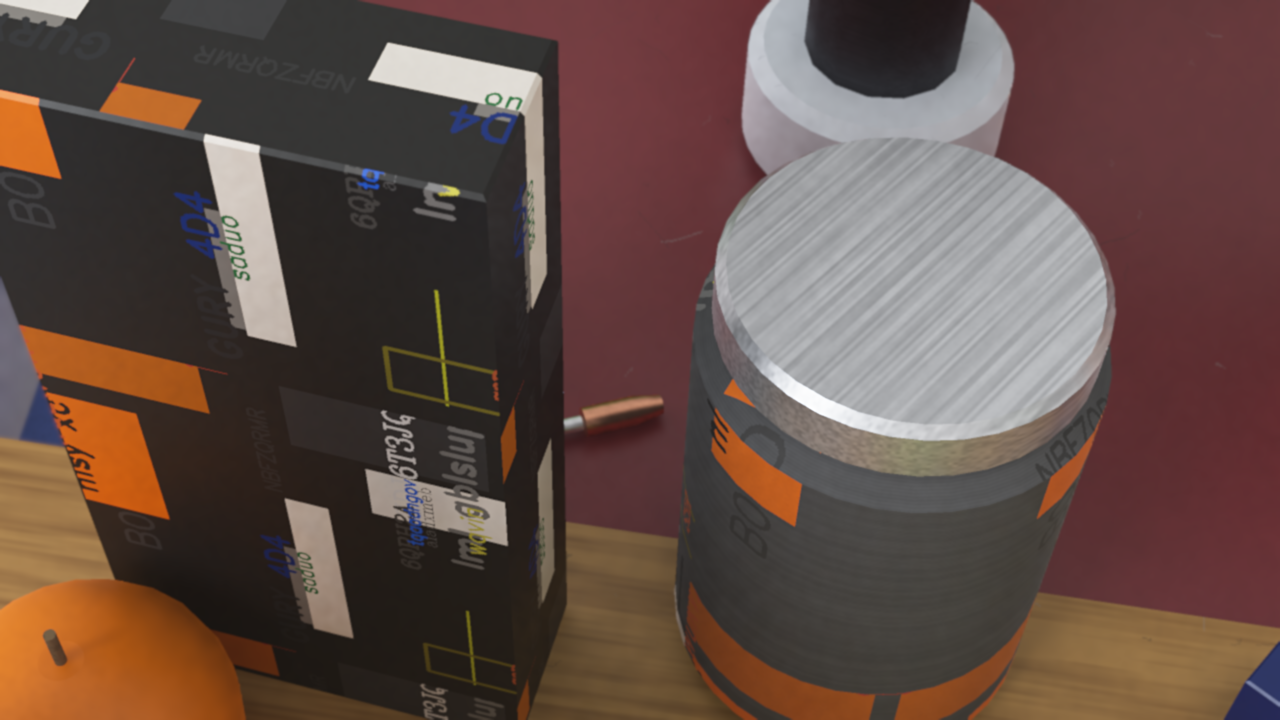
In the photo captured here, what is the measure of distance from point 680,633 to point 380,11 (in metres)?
0.189

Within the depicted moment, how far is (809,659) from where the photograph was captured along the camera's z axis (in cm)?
38.6

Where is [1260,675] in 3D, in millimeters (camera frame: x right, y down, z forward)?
(135, 69, 405)

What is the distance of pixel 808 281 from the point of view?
34.6 centimetres

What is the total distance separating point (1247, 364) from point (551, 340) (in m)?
0.229

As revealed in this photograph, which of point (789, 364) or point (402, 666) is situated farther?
point (402, 666)

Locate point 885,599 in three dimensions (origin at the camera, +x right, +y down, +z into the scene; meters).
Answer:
(0.048, 0.047, 0.362)

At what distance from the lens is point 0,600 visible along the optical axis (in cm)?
44.2

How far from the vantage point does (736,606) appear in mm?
389

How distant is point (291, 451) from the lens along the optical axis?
1.151ft

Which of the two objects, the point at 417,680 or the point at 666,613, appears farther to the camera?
the point at 666,613

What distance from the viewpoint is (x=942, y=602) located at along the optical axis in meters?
0.365

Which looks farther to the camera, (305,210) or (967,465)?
(967,465)

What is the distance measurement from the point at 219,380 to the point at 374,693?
11.1 cm

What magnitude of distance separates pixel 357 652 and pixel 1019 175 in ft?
0.575

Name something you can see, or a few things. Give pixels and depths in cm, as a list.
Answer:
- plug (615, 414): 47.2 cm

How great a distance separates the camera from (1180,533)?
46.2cm

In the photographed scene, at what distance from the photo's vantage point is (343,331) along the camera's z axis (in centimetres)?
31.7
